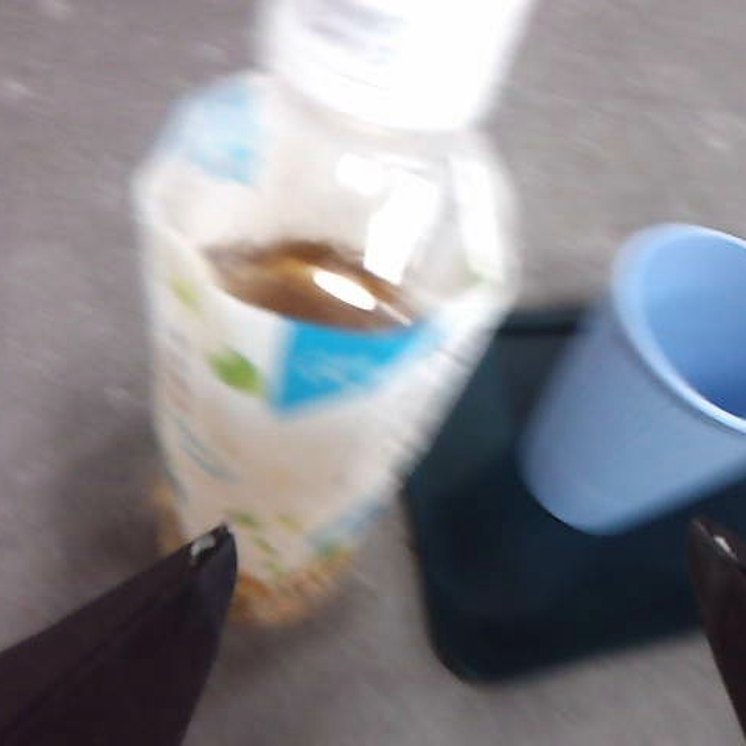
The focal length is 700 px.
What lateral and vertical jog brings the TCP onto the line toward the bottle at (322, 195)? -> left 0.023 meters and up 0.059 meters
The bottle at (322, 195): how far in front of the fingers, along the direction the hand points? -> approximately 0.006 meters
